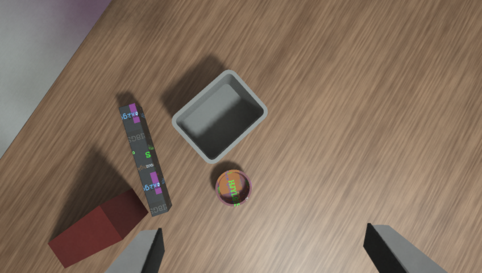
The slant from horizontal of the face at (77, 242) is 41 degrees.
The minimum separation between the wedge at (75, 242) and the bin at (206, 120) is 10.2 cm.
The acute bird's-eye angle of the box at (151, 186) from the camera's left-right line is 73 degrees.
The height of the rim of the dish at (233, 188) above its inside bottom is 1.5 cm.
